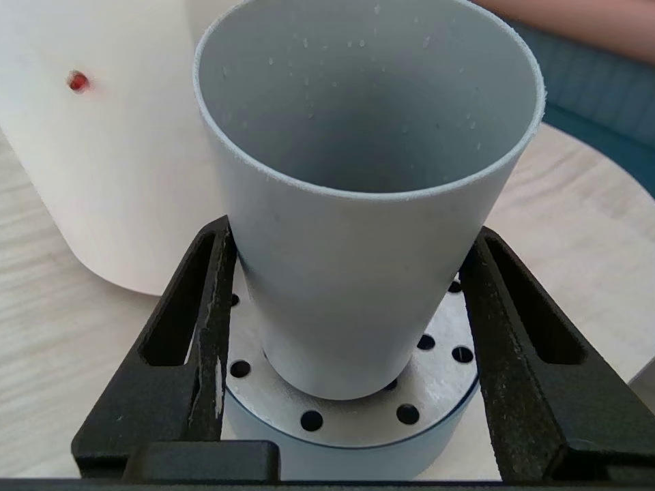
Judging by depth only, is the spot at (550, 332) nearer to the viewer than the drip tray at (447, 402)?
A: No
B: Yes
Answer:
B
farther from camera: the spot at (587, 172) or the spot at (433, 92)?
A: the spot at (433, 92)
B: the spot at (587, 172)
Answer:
B
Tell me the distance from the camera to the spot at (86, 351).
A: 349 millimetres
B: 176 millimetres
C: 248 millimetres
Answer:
C
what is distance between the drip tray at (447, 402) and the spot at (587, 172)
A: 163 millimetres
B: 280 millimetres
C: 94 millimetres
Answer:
B
